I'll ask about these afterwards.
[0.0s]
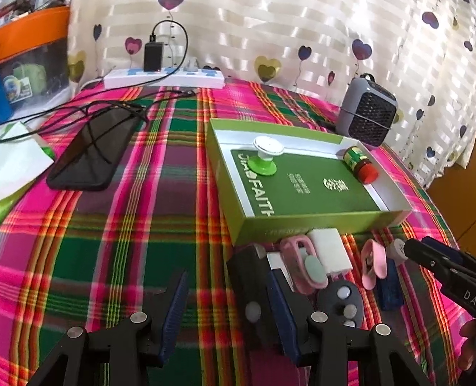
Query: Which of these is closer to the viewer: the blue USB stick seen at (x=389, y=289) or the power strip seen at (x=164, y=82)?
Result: The blue USB stick.
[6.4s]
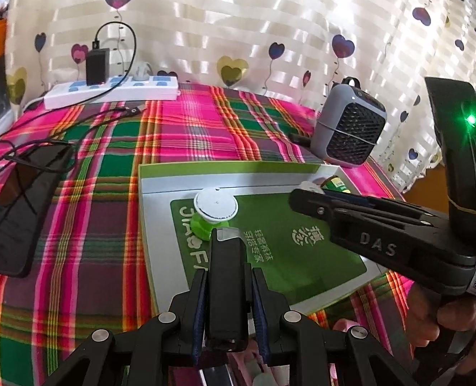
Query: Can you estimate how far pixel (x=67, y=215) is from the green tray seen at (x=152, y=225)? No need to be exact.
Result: 0.08 metres.
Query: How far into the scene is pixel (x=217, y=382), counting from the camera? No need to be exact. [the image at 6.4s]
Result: 0.10 metres.
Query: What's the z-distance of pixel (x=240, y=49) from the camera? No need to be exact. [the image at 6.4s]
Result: 0.41 metres.
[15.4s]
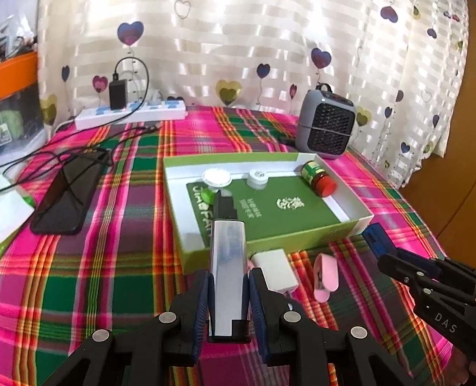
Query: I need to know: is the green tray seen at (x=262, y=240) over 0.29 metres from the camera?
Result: Nope.
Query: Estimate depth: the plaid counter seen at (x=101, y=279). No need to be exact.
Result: 0.16 metres.
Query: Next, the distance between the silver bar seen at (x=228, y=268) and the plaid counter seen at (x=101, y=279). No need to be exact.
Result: 0.13 metres.
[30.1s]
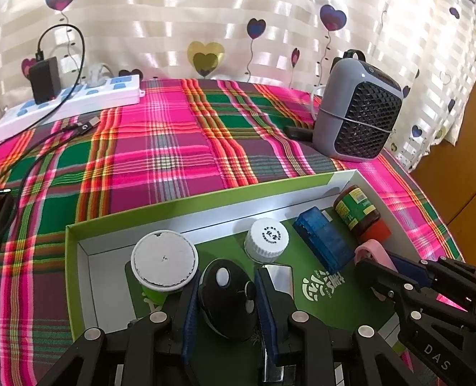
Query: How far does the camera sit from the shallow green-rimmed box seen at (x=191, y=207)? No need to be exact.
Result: 0.13 metres.
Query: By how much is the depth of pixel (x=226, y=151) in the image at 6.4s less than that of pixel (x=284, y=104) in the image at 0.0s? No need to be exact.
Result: 0.17 metres.
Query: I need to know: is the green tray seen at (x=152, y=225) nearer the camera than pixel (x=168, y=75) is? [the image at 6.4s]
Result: Yep.
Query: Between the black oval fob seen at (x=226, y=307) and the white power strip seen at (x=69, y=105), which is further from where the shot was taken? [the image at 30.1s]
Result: The white power strip.
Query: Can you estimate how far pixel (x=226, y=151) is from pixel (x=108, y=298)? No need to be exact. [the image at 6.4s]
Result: 0.21 metres.
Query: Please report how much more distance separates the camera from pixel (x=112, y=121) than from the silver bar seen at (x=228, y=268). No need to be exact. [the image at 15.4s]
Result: 0.28 metres.
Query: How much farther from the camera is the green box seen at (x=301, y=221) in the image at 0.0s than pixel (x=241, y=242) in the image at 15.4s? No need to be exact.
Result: 0.03 metres.
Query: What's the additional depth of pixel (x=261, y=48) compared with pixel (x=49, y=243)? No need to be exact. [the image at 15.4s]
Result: 0.31 metres.
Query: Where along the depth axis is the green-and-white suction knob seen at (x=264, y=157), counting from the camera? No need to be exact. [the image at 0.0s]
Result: 0.23 metres.
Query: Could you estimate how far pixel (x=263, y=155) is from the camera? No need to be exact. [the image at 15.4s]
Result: 0.31 metres.
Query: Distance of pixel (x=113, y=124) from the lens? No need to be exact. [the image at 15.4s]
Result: 0.41 metres.
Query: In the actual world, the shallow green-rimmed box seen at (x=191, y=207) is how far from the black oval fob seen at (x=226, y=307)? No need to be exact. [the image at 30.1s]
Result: 0.06 metres.
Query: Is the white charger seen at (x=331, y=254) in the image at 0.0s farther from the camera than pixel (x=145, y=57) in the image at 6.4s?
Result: Nope.
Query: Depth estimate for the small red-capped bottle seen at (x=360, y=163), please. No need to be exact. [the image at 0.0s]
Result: 0.28 metres.
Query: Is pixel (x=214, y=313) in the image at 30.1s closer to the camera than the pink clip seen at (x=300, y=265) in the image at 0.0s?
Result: Yep.
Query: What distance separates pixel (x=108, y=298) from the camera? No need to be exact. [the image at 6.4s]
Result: 0.12 metres.
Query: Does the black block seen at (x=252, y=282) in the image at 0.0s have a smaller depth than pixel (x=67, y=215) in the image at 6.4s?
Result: Yep.
